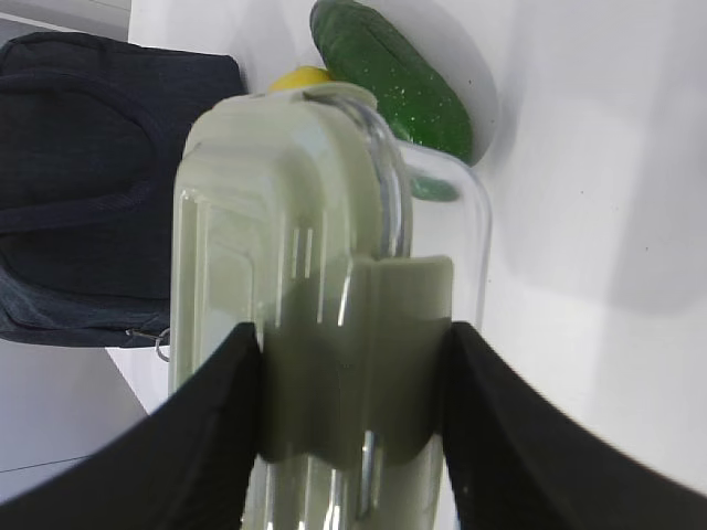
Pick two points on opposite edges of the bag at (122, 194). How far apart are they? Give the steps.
Real size: about 24.0 cm
Edges: (122, 43), (122, 346)
Size in the image = 346 - 43 = 303 px
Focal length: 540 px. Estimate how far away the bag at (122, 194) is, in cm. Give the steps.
Depth = focal length * real size / size in the image = 540 * 24.0 / 303 = 42.8 cm
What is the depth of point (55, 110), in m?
0.379
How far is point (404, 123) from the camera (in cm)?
26.3
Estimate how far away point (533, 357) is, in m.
0.245
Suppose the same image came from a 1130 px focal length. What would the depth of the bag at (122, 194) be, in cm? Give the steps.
Depth = focal length * real size / size in the image = 1130 * 24.0 / 303 = 89.5 cm
